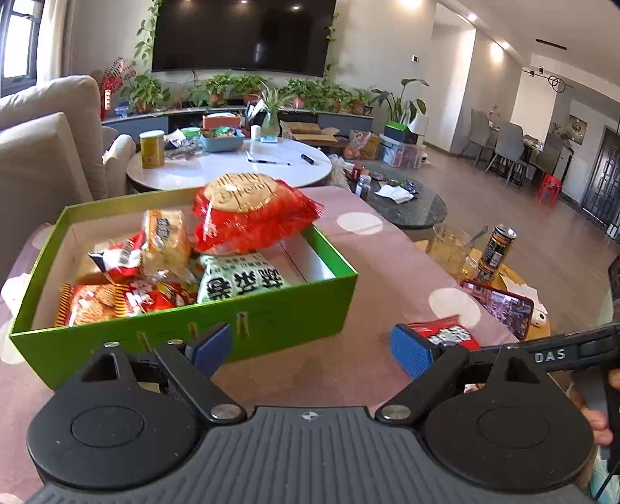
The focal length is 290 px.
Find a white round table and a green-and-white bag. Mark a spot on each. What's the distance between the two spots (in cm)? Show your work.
White round table: at (291, 163), depth: about 92.9 cm
Green-and-white bag: at (240, 279), depth: about 22.8 cm
Difference across the image: about 33.5 cm
Depth difference = 92.9 - 22.8 = 70.1 cm
Total distance = sqrt(difference across the image^2 + depth difference^2) = sqrt(33.5^2 + 70.1^2) = 77.7 cm
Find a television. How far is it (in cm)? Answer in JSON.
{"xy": [240, 35], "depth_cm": 178.0}
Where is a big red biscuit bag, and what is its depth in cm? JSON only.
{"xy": [252, 213], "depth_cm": 25.2}
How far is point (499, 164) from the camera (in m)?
3.535
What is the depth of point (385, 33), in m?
2.262
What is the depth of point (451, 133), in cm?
347.8
